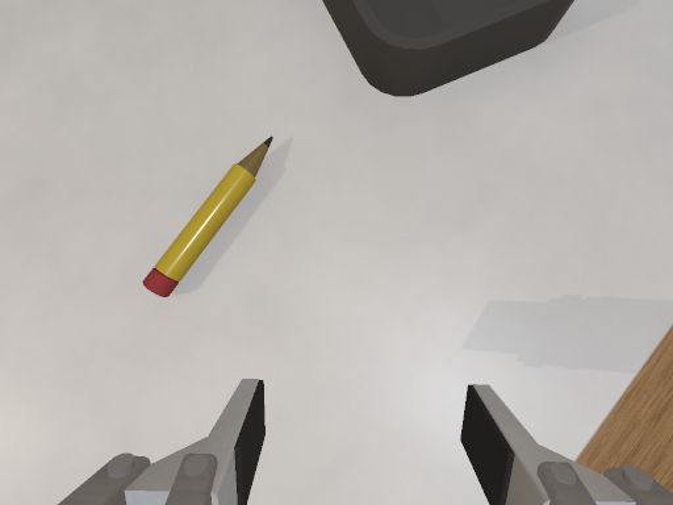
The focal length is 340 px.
- I'm wondering how far point <606, 342> is from point <402, 270>.
a) 38.6 cm
b) 19.9 cm
c) 5.3 cm
d) 10.3 cm
- d
- What distance separates point <50, 65> from the camera?
a) 20.7 cm
b) 43.2 cm
- a
- Let me know the depth of the marker located at <205, 224>.
a) 30.8 cm
b) 16.8 cm
- b
